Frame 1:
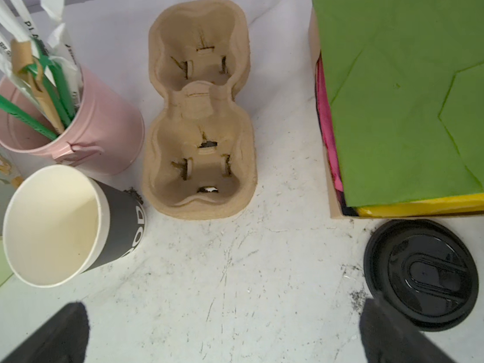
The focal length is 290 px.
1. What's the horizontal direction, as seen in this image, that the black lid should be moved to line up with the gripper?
left
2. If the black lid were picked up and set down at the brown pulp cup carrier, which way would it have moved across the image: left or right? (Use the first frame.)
left
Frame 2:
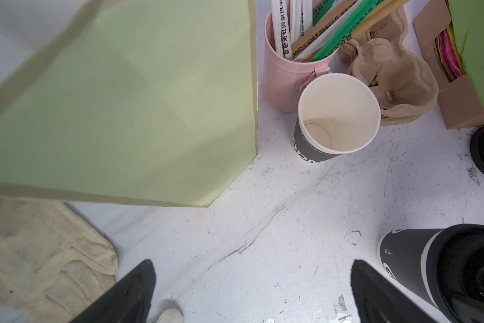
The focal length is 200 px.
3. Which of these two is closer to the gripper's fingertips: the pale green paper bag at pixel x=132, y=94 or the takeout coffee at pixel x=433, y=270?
pale green paper bag
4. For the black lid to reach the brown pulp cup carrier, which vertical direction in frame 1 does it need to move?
up
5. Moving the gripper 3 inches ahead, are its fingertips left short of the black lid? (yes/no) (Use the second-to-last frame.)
yes
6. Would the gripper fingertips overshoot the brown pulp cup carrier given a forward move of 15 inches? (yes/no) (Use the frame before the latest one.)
yes
